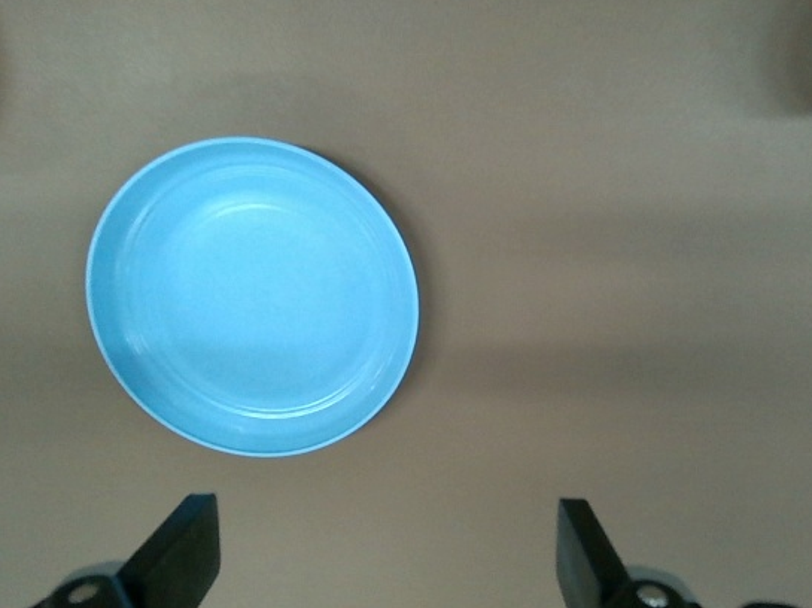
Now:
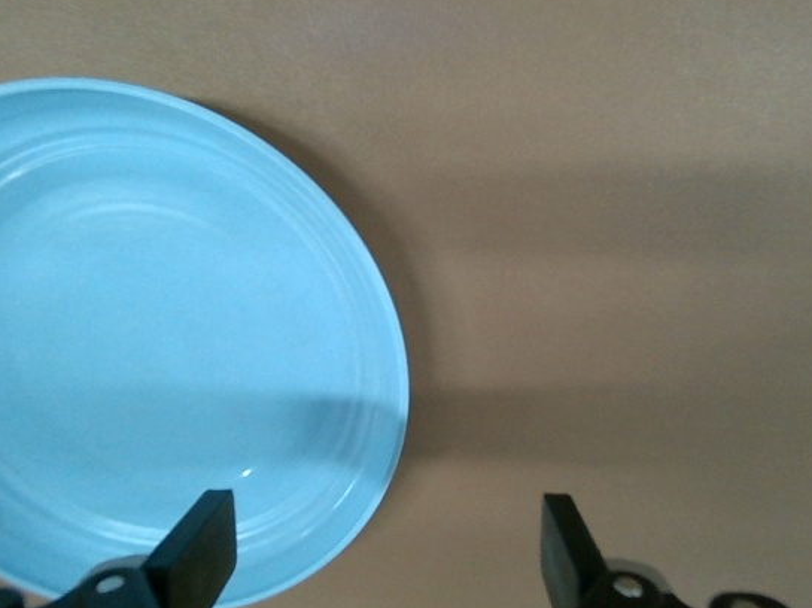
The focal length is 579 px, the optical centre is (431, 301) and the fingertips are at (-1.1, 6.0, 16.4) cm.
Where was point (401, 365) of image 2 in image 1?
[410, 317]
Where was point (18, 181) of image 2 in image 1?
[195, 192]
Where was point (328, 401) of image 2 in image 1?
[365, 340]
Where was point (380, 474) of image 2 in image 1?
[388, 386]
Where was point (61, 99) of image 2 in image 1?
[230, 147]
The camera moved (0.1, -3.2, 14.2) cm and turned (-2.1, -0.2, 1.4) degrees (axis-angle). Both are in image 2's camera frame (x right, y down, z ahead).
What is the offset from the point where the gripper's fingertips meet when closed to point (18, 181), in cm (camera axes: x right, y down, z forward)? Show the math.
In image 1: (195, 192)
Lens distortion: small
Without the rotation = (195, 192) rotated by (2.1, 0.2, -1.4) degrees = (193, 176)
Disparity in x = 193 − 18 = 175 px
Pixels from centre = 193 − 431 = -238 px
Depth = (focal length × move right − pixels from centre × move ahead) / disparity = (579 × 0.1 − (-238) × 14.2) / 175 = (57.9 − (-3379.6)) / 175 = 3437.5 / 175 = 19.6 cm
Right of the camera ≈ -14.1 cm
Down from the camera ≈ -4.2 cm
From the fingertips = (right, down, depth) − fingertips = (-14.1, -4.2, 19.6) − (-1.1, 6.0, 16.4) = (-13.0, -10.2, 3.2) cm
Between the fingers? no
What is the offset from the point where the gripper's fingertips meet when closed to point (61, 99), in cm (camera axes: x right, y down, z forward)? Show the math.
In image 1: (230, 147)
Lens distortion: small
Without the rotation = (230, 147) rotated by (2.1, 0.2, -1.4) degrees = (226, 129)
Disparity in x = 226 − 61 = 165 px
Pixels from centre = 226 − 431 = -205 px
Depth = (focal length × move right − pixels from centre × move ahead) / disparity = (579 × 0.1 − (-205) × 14.2) / 165 = (57.9 − (-2911)) / 165 = 2968.9 / 165 = 18.0 cm
Right of the camera ≈ -11.6 cm
Down from the camera ≈ -6.4 cm
From the fingertips = (right, down, depth) − fingertips = (-11.6, -6.4, 18.0) − (-1.1, 6.0, 16.4) = (-10.5, -12.4, 1.6) cm
Between the fingers? no
